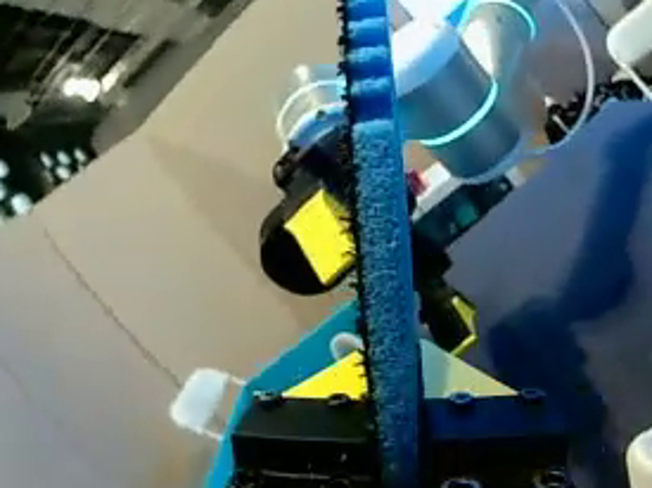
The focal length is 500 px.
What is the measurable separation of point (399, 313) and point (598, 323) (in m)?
0.548

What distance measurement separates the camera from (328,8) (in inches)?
89.77

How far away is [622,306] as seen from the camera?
1.666 feet

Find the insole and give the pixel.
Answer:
(373, 283)

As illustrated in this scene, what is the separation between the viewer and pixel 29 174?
18.054 feet

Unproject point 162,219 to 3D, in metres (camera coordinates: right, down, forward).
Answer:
(-0.935, -0.114, 2.762)

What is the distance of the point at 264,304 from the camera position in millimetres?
2952

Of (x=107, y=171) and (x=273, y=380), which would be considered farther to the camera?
(x=107, y=171)

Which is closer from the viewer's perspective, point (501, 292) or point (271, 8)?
point (501, 292)

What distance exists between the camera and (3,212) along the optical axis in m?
5.142

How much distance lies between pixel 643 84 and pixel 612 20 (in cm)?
61.2

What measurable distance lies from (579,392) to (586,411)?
32 mm

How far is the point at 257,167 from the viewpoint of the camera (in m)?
2.708

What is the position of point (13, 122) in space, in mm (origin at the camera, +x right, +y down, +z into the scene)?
(-4083, -1315, 5407)

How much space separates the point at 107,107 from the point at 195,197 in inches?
173.15

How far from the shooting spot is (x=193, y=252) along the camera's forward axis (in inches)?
110.74

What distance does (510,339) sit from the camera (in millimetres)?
648

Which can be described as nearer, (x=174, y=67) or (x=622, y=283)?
(x=622, y=283)
